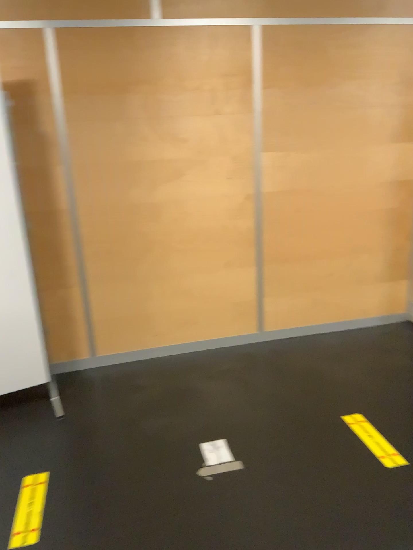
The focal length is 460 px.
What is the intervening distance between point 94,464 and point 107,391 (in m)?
0.65

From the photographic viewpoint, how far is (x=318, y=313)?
11.0 feet

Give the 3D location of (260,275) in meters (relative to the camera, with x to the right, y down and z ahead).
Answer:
(0.38, 0.04, 3.16)

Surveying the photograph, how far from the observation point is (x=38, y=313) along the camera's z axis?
2.58 metres

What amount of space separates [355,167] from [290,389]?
1.51 m

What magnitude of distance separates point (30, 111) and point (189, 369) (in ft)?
5.92

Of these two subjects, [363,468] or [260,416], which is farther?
[260,416]

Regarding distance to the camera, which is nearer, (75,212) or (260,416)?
(260,416)

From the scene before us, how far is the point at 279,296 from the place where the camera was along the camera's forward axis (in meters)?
3.26

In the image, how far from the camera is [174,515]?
1.83 meters

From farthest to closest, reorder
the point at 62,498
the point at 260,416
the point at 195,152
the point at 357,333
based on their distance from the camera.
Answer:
the point at 357,333 → the point at 195,152 → the point at 260,416 → the point at 62,498

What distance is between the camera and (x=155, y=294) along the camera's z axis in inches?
120

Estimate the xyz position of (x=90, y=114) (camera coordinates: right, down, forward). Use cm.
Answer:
(-67, -90, 265)

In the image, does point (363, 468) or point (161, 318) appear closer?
point (363, 468)

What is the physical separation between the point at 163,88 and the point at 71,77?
1.72 feet

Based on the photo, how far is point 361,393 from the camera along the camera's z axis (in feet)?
8.59

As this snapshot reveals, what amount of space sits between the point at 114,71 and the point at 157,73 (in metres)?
0.25

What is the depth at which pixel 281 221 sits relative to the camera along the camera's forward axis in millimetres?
3100

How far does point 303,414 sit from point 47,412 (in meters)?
1.41

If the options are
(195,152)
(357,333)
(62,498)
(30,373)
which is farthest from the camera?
(357,333)

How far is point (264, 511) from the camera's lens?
1820 mm

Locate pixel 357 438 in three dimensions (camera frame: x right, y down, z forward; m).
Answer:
(0.73, 0.82, 2.22)

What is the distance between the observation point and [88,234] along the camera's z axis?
9.33 ft
